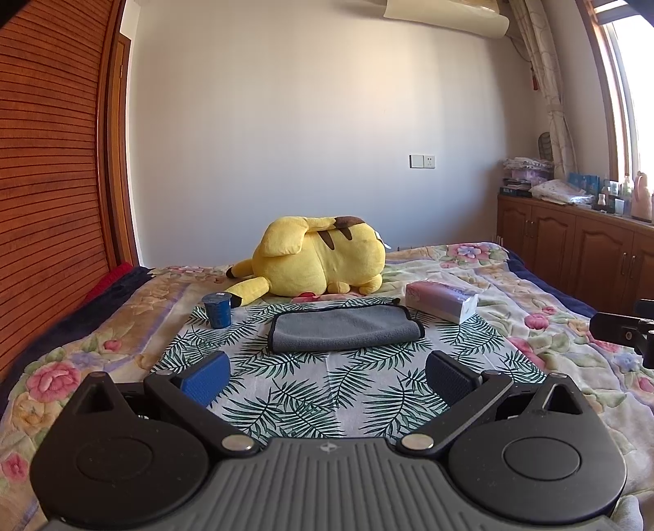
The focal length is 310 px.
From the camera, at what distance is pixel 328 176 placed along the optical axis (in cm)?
176.6

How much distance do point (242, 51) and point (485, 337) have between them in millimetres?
2012

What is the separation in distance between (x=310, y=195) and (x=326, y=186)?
0.107 meters

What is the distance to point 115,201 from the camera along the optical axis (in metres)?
0.817

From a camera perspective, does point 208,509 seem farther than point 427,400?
No

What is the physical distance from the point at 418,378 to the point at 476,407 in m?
0.409

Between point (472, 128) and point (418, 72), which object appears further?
point (472, 128)

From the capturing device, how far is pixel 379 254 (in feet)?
2.835

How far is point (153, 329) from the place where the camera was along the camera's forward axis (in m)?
0.633

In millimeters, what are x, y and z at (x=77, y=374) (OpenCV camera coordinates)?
(-461, 166, 392)

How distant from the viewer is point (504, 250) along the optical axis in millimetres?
1109

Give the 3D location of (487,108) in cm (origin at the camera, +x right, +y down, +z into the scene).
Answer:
(108.2, -120.7, 164.1)

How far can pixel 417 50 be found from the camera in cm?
150.6

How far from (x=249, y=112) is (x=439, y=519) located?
196.6 centimetres

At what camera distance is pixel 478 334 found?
56.7 cm

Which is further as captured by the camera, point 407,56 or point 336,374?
point 407,56

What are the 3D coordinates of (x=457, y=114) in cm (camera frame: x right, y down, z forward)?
(83.9, -112.1, 165.9)

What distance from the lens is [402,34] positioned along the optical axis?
1461 mm

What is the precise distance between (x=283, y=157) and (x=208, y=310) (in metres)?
1.362

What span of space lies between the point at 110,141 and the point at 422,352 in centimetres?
111.6

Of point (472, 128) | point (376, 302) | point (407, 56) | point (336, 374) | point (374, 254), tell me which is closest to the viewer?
point (336, 374)

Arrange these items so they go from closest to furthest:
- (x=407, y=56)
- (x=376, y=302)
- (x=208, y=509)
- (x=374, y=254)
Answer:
(x=208, y=509) → (x=376, y=302) → (x=374, y=254) → (x=407, y=56)

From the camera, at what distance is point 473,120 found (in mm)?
1672
